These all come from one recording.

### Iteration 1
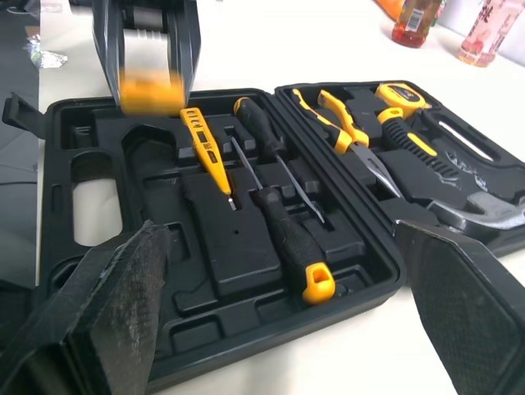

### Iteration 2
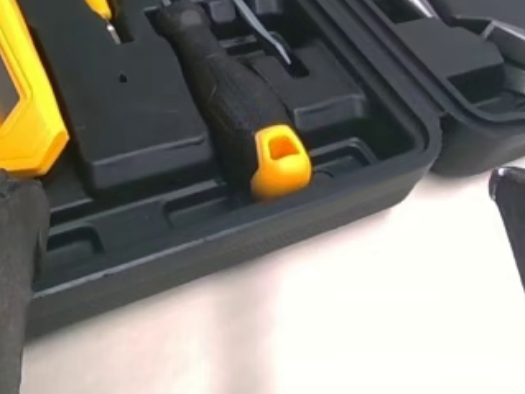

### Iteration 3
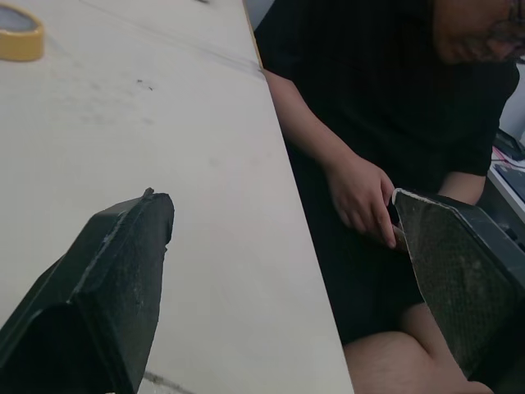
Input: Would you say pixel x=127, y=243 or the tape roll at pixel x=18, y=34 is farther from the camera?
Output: the tape roll at pixel x=18, y=34
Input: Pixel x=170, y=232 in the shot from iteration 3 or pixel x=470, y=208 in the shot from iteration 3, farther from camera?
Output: pixel x=170, y=232 in the shot from iteration 3
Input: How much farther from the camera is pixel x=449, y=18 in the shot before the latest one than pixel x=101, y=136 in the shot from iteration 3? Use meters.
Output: 0.036 metres
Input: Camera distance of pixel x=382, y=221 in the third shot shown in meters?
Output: 0.524 metres
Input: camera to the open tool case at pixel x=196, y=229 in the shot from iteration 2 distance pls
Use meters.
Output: 0.175 metres
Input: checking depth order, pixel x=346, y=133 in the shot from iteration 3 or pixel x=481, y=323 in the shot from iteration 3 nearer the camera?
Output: pixel x=481, y=323 in the shot from iteration 3
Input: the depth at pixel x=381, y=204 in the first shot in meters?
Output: 0.231 metres
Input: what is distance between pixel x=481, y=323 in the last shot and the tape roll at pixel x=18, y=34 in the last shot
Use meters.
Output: 0.335 metres
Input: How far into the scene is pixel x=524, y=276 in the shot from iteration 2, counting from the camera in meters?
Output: 0.098 metres
